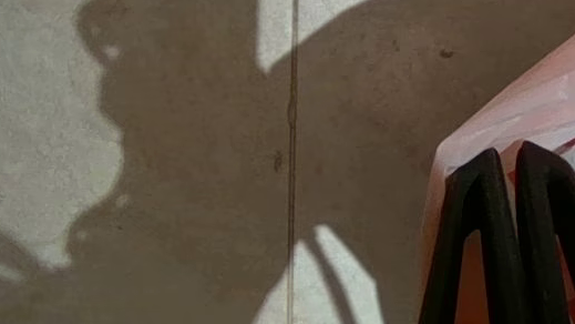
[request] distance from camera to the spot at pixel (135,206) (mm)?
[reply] 381 mm
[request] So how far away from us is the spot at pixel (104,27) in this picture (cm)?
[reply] 37.1 cm
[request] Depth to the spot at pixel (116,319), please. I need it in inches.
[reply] 15.3 in
